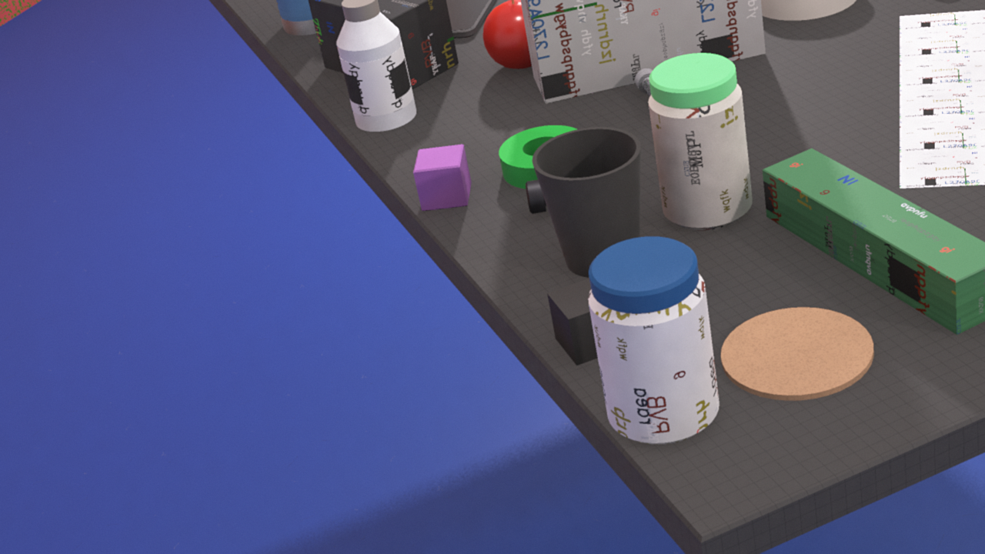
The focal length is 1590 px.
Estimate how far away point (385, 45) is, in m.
1.329
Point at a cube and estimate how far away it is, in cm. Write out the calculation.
Location: (442, 178)
Edge pixels: (438, 147), (446, 208)
Span in pixels = sqrt((446 - 438)**2 + (208 - 147)**2) = 62 px
Real span ~ 4.8 cm
Distance from the camera = focal length * real span / span in pixels = 1590 * 4.8 / 62 = 123.1 cm
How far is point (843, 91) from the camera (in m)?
1.281
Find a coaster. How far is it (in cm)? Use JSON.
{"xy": [797, 353], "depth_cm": 98.8}
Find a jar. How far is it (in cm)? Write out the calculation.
Location: (699, 141)
Edge pixels: (690, 54), (709, 229)
Span in pixels = sqrt((709 - 690)**2 + (229 - 54)**2) = 176 px
Real span ~ 12.4 cm
Distance from the camera = focal length * real span / span in pixels = 1590 * 12.4 / 176 = 112.0 cm
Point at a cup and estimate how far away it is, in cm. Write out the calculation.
Location: (592, 199)
Edge pixels: (549, 214), (640, 184)
Span in pixels = sqrt((640 - 549)**2 + (214 - 184)**2) = 96 px
Real span ~ 6.5 cm
Distance from the camera = focal length * real span / span in pixels = 1590 * 6.5 / 96 = 107.7 cm
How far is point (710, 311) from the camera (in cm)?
105.0
